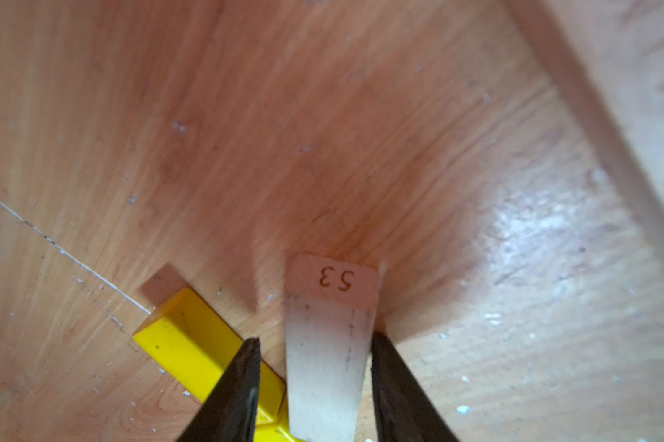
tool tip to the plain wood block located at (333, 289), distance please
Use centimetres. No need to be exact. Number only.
3
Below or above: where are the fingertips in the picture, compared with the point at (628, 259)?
below
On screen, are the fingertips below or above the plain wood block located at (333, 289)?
below
